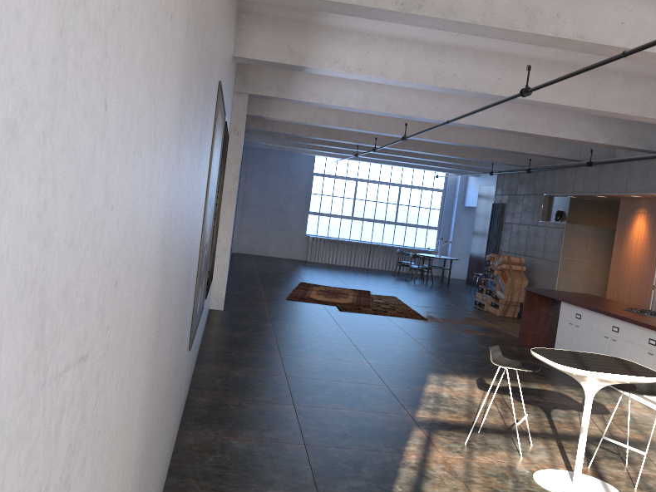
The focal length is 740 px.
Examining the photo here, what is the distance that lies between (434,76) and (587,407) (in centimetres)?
486

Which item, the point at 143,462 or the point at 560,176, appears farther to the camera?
the point at 560,176

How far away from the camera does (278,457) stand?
5.29m

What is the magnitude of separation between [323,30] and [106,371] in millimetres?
7711

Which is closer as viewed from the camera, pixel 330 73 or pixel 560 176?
pixel 330 73

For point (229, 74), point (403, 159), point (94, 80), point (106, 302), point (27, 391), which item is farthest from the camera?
point (403, 159)

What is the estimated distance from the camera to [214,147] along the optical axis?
6.03 meters

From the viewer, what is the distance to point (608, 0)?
6171mm

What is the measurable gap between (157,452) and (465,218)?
22404mm

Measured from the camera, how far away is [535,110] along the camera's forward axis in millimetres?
12150

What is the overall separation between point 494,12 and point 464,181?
19361 millimetres

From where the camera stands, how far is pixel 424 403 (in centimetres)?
741

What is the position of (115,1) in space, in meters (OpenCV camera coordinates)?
(-0.37, -0.42, 1.27)

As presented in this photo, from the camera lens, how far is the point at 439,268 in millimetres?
22762

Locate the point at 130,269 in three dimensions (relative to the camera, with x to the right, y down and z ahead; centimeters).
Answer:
(-50, 6, 184)

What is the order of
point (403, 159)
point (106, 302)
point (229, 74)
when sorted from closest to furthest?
point (106, 302)
point (229, 74)
point (403, 159)

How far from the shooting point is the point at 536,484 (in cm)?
541

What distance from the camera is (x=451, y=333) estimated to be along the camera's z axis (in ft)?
40.7

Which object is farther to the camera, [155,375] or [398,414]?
[398,414]

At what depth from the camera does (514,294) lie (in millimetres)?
15722

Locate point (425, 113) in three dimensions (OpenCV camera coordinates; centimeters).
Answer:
(157, -214, 1193)

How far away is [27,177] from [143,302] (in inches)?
55.3

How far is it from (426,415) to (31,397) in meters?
6.25
